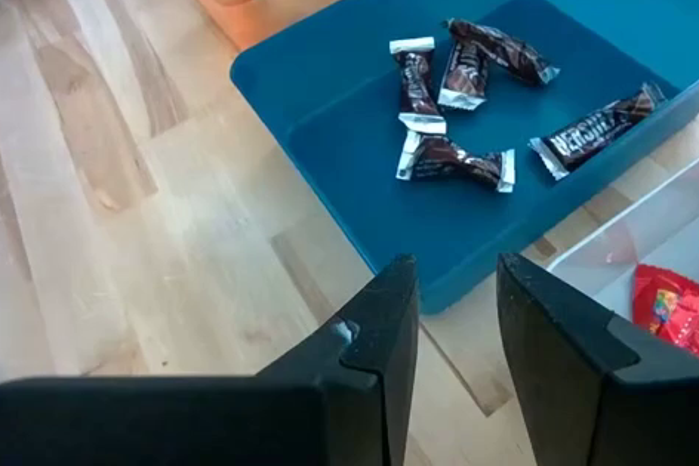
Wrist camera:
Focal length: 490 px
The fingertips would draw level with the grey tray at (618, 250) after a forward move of 10.3cm.
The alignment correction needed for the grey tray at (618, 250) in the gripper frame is 7.9cm to the right and 4.5cm down.
